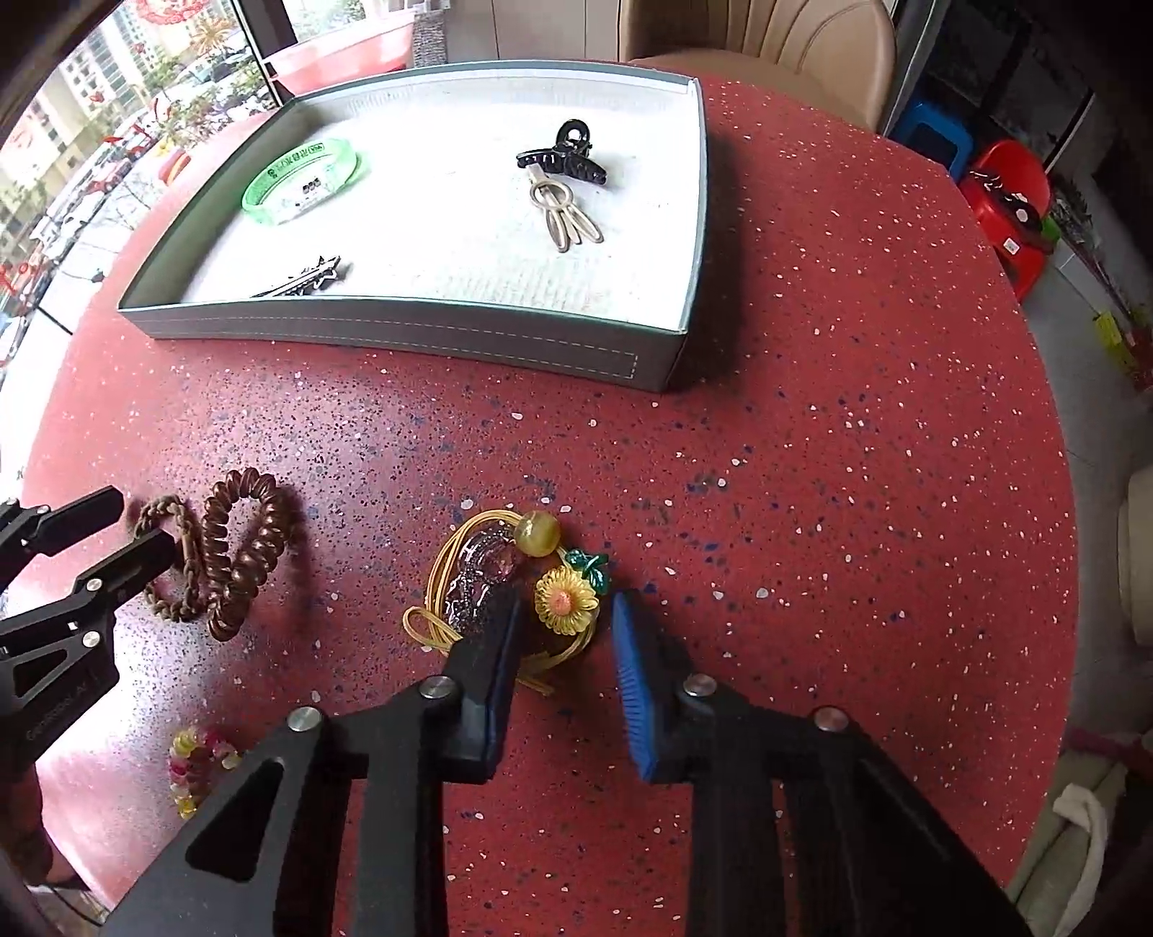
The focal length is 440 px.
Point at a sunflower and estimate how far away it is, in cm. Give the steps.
Pixel: (566, 603)
Edges: (541, 578), (589, 626)
Apparent span = √((589 - 541)² + (626 - 578)²) = 68 px
Actual span ≈ 1.9 cm
Distance = focal length · actual span / apparent span = 440 · 1.9 / 68 = 12.3 cm
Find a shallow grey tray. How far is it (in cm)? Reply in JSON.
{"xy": [450, 264], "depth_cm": 16.1}
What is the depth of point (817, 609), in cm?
12.7
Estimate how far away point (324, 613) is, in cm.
12.9
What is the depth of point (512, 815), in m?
0.112
